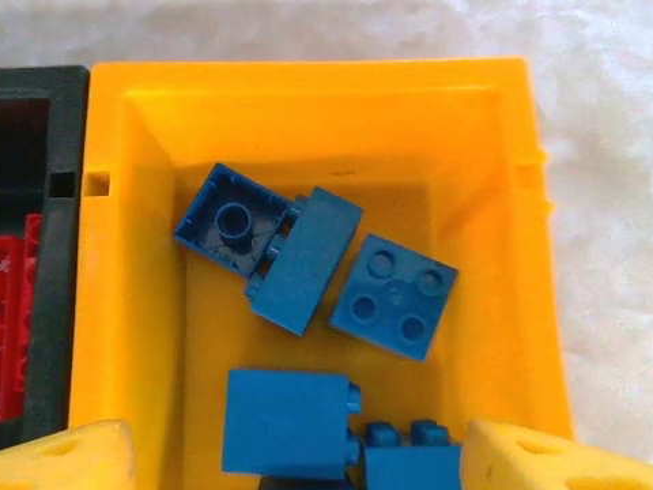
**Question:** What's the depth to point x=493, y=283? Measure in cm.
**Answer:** 15.3

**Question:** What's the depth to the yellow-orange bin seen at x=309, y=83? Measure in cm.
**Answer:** 14.4

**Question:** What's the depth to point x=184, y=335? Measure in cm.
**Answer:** 20.0

